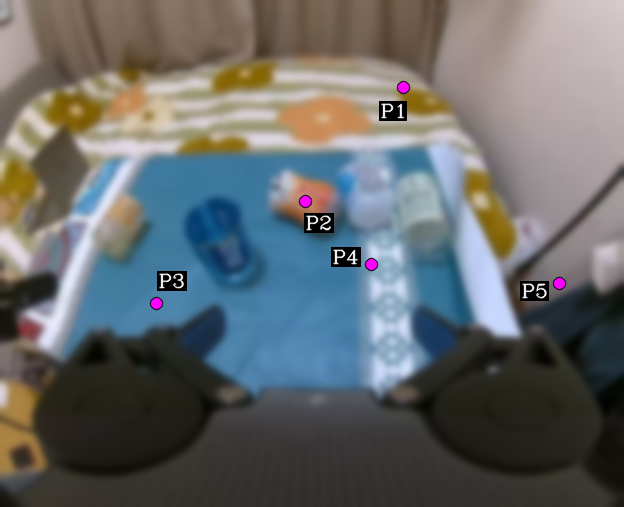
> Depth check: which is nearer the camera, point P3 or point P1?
Point P3, by the look of it.
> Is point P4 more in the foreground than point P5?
Yes.
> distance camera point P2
13.8 in from the camera.
